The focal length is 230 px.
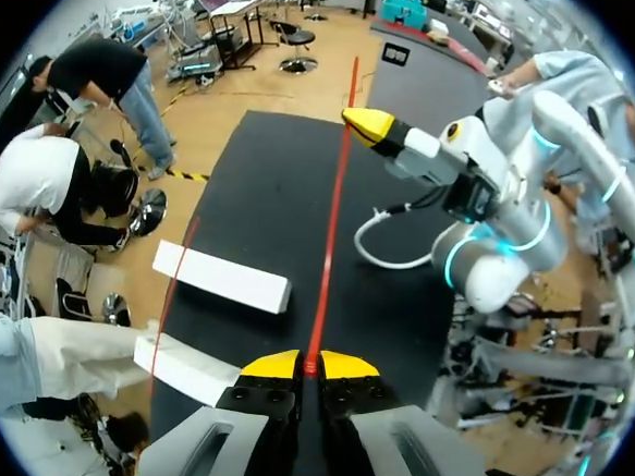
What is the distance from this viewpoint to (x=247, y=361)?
1.433ft

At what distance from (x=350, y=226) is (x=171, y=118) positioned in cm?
214.0

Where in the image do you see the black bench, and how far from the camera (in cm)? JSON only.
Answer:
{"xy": [277, 180], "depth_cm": 56.4}

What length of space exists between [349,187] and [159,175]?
1.593m

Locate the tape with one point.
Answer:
[334,202]

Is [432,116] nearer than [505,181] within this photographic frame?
No

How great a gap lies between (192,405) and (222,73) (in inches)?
105.60

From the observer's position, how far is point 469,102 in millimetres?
1120

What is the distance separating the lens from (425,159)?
194 mm

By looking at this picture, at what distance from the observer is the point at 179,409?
37.8cm

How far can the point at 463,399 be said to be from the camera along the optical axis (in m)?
0.801

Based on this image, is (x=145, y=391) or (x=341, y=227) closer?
(x=341, y=227)

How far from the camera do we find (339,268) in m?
0.503

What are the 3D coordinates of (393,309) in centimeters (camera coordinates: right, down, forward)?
(17.1, 15.8, 47.8)

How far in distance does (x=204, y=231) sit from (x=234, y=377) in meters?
0.344

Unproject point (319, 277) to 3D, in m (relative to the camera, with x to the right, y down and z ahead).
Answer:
(0.005, 0.085, 0.497)

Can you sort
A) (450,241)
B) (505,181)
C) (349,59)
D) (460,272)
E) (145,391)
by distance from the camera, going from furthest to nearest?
(349,59), (145,391), (450,241), (460,272), (505,181)

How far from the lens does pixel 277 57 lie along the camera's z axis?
1.916m

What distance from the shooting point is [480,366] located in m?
0.819
